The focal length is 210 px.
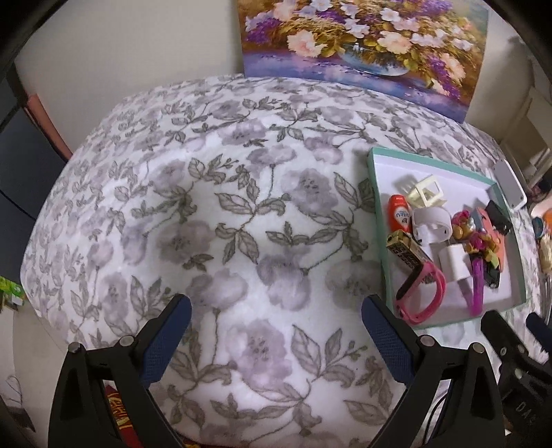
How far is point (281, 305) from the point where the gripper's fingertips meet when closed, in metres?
0.082

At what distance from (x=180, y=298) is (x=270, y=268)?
13.1 cm

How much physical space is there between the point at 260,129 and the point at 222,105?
13.3cm

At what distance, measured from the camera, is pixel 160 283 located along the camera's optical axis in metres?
0.220

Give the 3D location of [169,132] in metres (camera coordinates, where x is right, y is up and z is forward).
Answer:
(-0.208, 0.206, 0.343)

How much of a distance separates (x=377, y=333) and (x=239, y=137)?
32.6 centimetres

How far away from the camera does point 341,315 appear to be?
0.197 metres

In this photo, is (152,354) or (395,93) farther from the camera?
(395,93)

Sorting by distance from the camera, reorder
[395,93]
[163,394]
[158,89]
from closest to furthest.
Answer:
1. [163,394]
2. [395,93]
3. [158,89]

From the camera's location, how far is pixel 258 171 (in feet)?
0.914

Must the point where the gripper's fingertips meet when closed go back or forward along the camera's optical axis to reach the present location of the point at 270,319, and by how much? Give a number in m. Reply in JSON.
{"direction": "forward", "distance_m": 0.069}

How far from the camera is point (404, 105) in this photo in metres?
0.351

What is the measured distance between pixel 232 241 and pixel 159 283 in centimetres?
10.3

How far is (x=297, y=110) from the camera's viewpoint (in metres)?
0.314

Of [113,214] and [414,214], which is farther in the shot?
[113,214]

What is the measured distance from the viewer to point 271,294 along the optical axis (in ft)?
0.691

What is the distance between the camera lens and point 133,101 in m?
0.458

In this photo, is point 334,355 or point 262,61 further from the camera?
point 262,61

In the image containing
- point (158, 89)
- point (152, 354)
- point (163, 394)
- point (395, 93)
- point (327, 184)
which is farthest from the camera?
point (158, 89)

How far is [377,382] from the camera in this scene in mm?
162

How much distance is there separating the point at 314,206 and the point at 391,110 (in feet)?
1.014

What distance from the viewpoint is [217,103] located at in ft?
1.216

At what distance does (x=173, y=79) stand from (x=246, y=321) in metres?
0.696

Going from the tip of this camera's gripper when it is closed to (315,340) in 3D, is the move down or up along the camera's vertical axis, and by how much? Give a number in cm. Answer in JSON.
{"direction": "down", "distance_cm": 6.8}

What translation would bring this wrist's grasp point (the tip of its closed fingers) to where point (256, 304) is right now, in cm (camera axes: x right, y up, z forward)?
(-1.8, -3.4, 7.6)

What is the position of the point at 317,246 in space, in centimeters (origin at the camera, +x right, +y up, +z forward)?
(4.7, -1.1, 22.9)

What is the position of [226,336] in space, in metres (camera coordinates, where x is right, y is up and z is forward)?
(-0.049, -0.101, 0.194)
